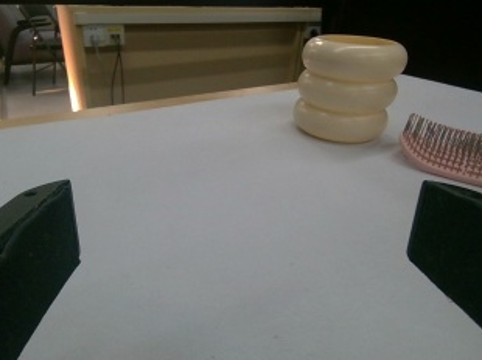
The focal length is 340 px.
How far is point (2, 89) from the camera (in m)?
3.06
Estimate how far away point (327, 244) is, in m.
0.22
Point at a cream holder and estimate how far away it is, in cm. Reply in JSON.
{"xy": [353, 64], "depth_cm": 32.0}
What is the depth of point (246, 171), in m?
0.30
